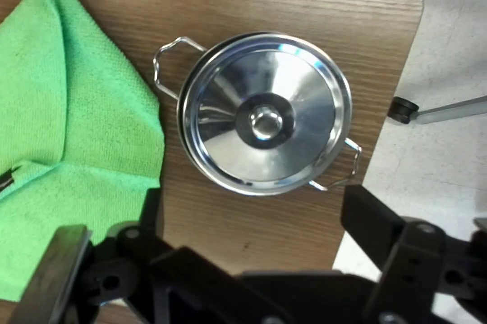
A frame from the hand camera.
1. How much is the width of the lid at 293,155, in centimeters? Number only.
11.6
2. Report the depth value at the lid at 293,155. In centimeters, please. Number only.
23.2
